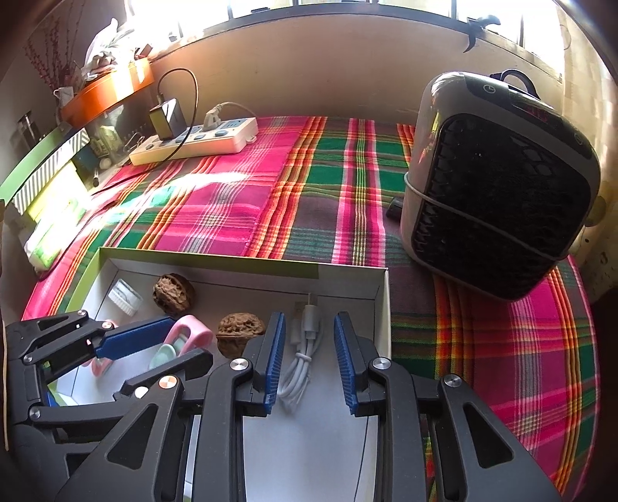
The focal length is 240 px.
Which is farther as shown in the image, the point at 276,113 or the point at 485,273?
the point at 276,113

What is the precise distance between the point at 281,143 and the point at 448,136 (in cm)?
25.3

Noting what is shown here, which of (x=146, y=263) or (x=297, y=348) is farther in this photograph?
(x=146, y=263)

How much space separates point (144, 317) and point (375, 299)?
0.563ft

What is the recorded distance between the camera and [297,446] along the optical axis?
0.324ft

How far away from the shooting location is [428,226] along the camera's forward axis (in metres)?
0.125

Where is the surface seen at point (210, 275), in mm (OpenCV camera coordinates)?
(-66, 11, 154)

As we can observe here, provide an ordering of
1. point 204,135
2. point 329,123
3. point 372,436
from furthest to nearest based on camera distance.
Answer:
point 329,123
point 204,135
point 372,436

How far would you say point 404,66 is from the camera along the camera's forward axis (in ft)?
0.912

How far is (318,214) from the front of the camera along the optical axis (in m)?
0.199

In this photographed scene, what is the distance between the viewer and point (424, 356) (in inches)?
4.85

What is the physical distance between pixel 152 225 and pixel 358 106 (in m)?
0.390

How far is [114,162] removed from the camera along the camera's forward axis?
38.1 centimetres

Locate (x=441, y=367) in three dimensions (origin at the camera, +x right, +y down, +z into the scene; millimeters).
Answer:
(81, 65, 117)

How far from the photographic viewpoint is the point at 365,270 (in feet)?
0.406

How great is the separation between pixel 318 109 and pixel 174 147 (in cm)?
27.1

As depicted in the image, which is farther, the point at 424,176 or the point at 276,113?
the point at 276,113

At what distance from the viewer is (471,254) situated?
11.6 centimetres

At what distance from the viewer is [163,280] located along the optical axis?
137mm

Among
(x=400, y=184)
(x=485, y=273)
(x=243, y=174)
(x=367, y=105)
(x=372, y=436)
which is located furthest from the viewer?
(x=367, y=105)

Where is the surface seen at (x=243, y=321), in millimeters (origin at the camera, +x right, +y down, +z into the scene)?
(-35, 33, 122)

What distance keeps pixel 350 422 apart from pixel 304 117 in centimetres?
40.4

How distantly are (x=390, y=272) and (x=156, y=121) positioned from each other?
0.404 metres
